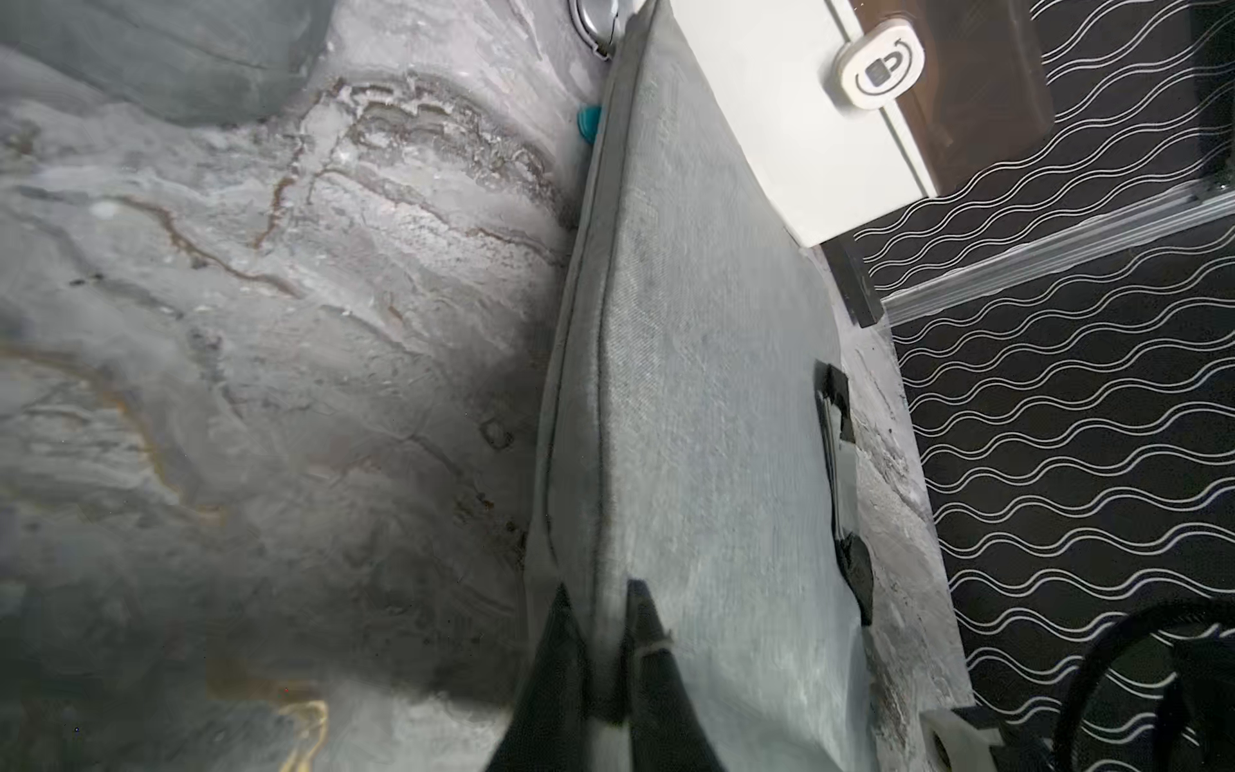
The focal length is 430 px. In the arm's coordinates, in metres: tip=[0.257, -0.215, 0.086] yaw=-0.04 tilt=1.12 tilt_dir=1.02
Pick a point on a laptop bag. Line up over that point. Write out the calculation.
Laptop bag: at (703, 368)
Spot straight below the gripper: (450, 608)
Offset right in the picture ~ 0.074 m
Offset up in the picture ~ 0.087 m
Picture right, in the arm's axes = (cos(yaw), sin(yaw)) = (cos(-0.04), sin(-0.04)) = (0.999, -0.040)
Picture up, in the arm's axes = (-sin(yaw), cos(yaw)) = (0.040, 0.999)
Move = offset right * picture right + offset up * picture up = 0.074 * (0.999, -0.040) + 0.087 * (0.040, 0.999) = (0.077, 0.084) m
Target = tip + move = (0.257, -0.215) + (0.077, 0.084) = (0.334, -0.131) m
Distance to move = sqrt(0.077**2 + 0.084**2) = 0.114 m
Already lined up (within 0.02 m)? 0.114 >= 0.02, so no
